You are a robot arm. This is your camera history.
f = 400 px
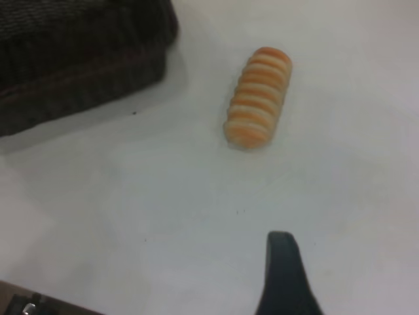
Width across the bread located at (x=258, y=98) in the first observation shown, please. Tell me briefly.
Close to 2.5 inches.
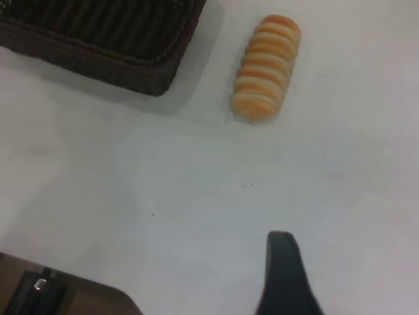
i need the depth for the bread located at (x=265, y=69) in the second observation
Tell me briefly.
Looks like 18.6 inches.
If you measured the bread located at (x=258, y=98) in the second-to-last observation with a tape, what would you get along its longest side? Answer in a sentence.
It measures roughly 5.3 inches.
